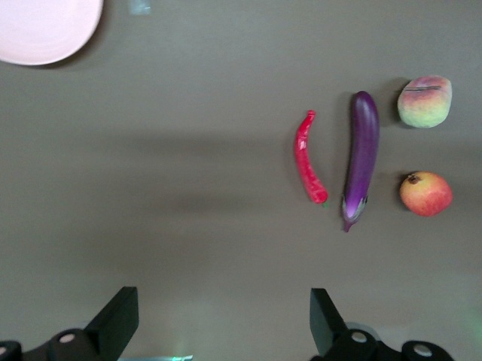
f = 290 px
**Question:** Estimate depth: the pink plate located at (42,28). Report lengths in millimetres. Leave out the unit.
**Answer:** 374

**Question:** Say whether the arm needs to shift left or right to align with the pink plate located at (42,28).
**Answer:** left

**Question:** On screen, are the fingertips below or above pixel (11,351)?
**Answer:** above

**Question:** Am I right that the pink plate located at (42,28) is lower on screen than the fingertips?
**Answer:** no

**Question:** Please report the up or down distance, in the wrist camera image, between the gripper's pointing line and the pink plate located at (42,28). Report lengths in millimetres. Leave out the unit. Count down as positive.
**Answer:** -243

